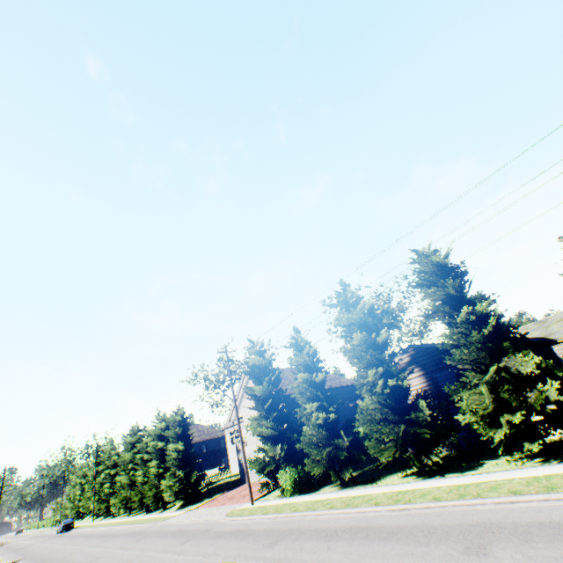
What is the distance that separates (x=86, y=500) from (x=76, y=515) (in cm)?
1221

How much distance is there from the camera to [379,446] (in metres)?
15.2

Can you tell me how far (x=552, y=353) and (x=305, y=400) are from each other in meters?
25.2

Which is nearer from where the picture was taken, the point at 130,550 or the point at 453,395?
the point at 453,395

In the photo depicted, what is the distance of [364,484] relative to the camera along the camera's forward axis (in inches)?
649

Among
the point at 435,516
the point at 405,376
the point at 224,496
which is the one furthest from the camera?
the point at 224,496

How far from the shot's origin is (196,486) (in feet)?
103

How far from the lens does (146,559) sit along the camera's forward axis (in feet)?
48.8

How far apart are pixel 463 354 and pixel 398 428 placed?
5.23 m

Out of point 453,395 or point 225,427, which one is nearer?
point 453,395

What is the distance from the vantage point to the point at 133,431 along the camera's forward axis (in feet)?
150

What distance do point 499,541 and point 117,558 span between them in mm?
21160

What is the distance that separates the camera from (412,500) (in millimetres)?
11133

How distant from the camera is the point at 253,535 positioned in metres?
13.3

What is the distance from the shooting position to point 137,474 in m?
39.2

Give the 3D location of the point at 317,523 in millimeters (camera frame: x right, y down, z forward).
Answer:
(1541, 10486, 12180)

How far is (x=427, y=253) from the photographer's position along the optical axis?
1591 centimetres

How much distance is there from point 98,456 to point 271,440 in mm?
56978

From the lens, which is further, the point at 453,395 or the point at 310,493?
the point at 310,493

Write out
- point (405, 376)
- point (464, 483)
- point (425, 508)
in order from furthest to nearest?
1. point (405, 376)
2. point (464, 483)
3. point (425, 508)

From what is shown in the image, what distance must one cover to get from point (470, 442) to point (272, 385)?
14553mm

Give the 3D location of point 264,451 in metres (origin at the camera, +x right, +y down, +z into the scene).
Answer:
(-1.44, 14.28, 23.61)

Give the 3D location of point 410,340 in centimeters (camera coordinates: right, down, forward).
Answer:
(3019, 1391, 6594)
